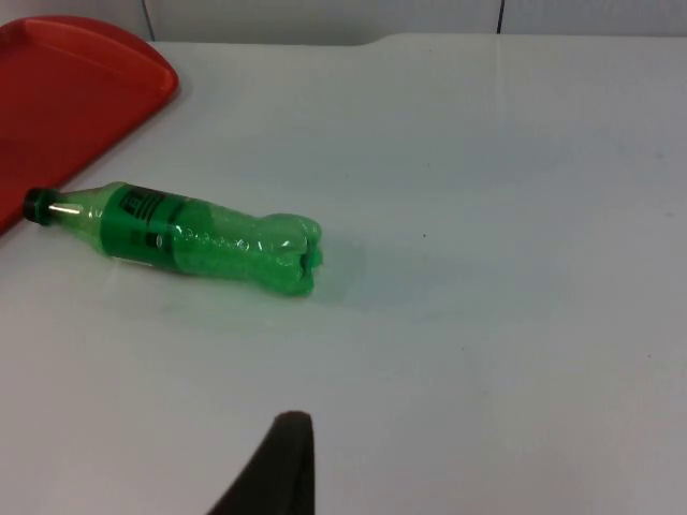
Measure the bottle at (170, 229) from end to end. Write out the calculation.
Real span ~ 23.7 cm
Endpoints: (25, 199), (320, 261)
Span in the image = sqrt((320 - 25)**2 + (261 - 199)**2) = 301 px
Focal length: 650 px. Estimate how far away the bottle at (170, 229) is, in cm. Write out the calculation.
Depth = focal length * real span / span in the image = 650 * 23.7 / 301 = 51.2 cm
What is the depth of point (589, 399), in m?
0.427
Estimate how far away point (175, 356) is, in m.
0.462
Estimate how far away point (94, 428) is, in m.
0.428
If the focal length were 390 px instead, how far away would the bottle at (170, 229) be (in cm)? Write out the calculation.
Depth = focal length * real span / span in the image = 390 * 23.7 / 301 = 30.7 cm
